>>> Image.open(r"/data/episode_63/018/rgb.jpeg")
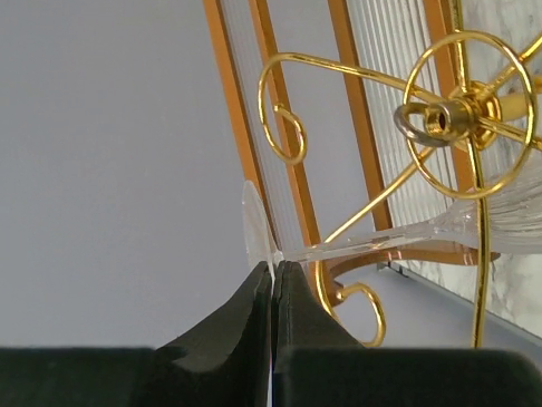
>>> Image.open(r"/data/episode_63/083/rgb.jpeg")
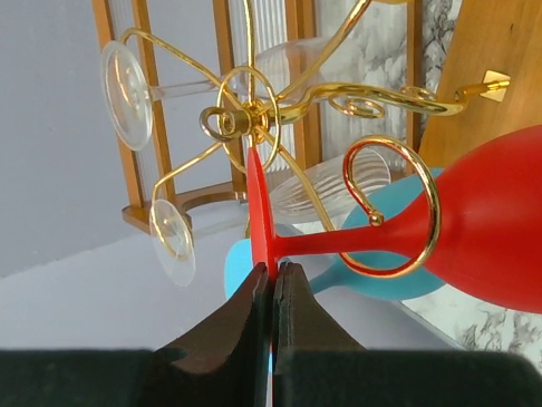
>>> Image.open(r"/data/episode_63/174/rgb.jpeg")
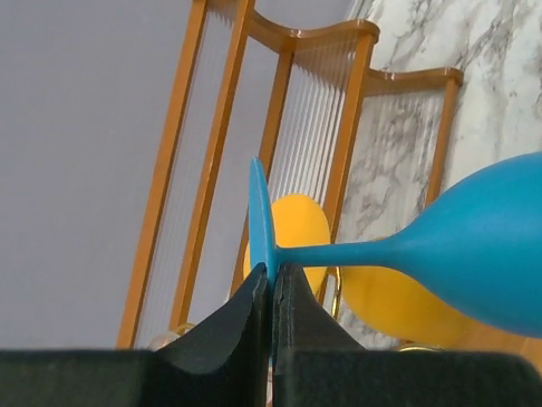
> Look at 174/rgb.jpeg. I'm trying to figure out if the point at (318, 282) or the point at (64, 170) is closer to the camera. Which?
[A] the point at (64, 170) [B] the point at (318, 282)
B
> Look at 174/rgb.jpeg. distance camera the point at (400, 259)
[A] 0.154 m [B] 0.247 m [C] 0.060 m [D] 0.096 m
A
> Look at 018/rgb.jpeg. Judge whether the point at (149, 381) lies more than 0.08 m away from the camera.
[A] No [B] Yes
A
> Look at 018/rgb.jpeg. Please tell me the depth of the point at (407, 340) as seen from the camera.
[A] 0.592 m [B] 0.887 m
A
